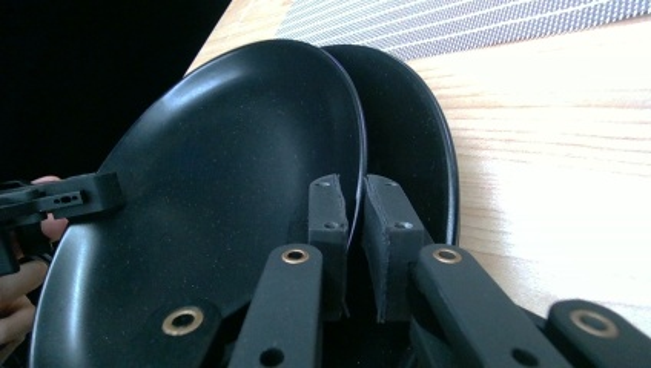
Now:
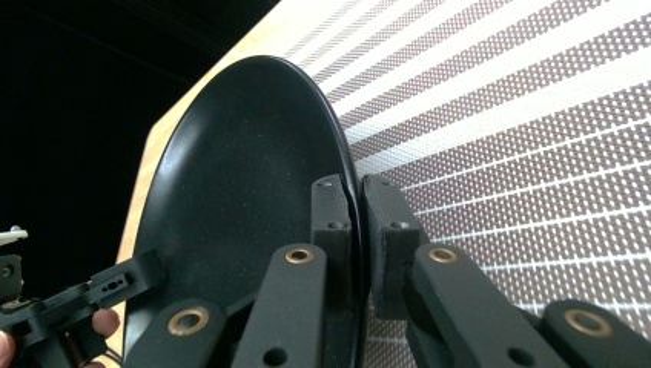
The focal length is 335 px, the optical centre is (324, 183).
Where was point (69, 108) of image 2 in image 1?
out of view
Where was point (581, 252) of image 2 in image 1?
out of view
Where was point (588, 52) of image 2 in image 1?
out of view
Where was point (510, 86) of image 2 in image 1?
out of view
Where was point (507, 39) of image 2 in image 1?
out of view
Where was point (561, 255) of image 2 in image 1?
out of view
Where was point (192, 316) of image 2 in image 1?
on the gripper
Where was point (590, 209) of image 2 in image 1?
out of view
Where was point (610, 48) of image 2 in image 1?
out of view
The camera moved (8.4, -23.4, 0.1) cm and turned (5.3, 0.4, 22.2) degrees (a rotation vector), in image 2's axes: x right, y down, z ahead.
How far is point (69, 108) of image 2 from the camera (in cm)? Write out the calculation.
Same point in image 1: out of view, so can't triangulate
Estimated depth ≈ 107.6 cm
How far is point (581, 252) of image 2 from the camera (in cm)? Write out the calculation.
Same point in image 1: out of view, so can't triangulate
Estimated depth ≈ 10.0 cm
